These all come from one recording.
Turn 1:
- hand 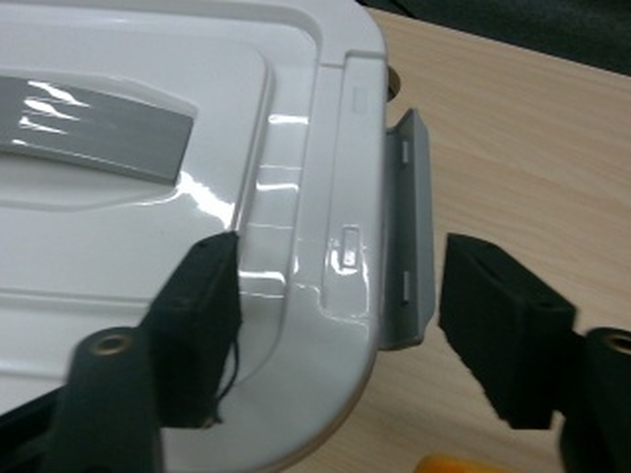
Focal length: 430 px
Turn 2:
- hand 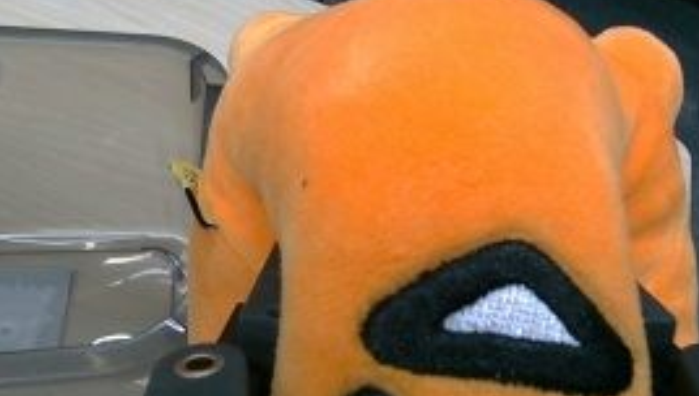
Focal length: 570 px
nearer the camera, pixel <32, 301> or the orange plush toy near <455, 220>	The orange plush toy near <455, 220>
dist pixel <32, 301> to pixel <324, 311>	304 mm
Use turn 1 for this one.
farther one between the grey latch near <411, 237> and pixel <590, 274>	Pixel <590, 274>
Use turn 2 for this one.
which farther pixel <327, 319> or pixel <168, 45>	Pixel <168, 45>
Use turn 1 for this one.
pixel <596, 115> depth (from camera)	316 mm
